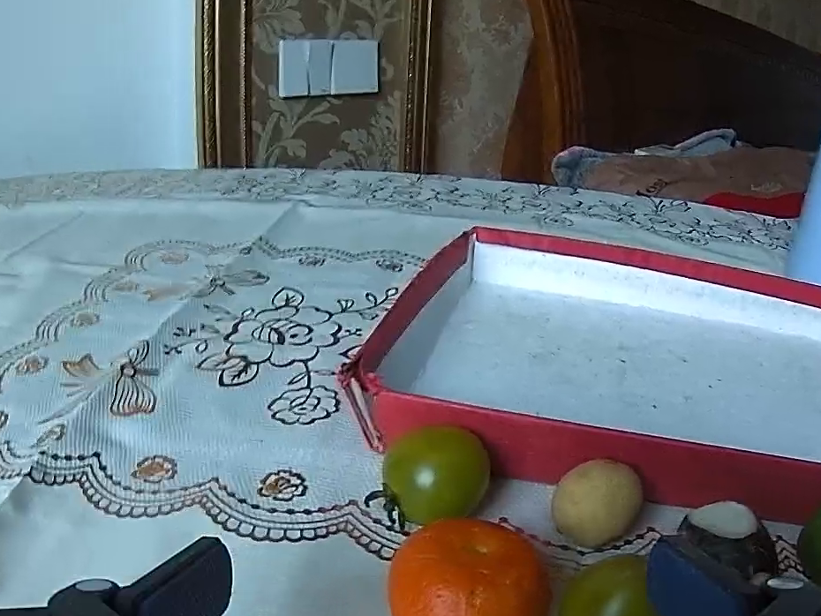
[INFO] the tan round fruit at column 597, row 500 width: 0.027m
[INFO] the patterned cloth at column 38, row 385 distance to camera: 0.274m
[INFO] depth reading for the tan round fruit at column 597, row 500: 0.200m
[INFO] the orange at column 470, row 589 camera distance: 0.159m
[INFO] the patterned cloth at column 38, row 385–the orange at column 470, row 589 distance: 0.236m
